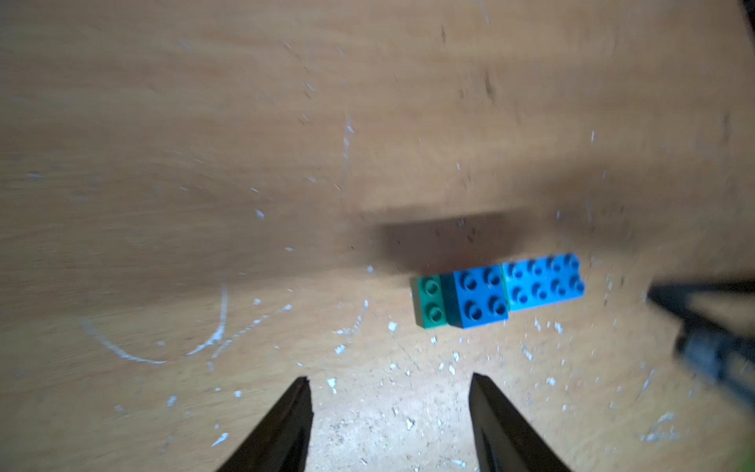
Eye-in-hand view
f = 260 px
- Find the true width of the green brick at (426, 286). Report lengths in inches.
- It measures about 0.8 inches.
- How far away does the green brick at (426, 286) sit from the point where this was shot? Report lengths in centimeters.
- 17.1 centimeters or so.
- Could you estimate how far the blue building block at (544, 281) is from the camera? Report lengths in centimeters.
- It's about 18.3 centimeters away.
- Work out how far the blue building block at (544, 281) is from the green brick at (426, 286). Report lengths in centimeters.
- Approximately 8.4 centimeters.
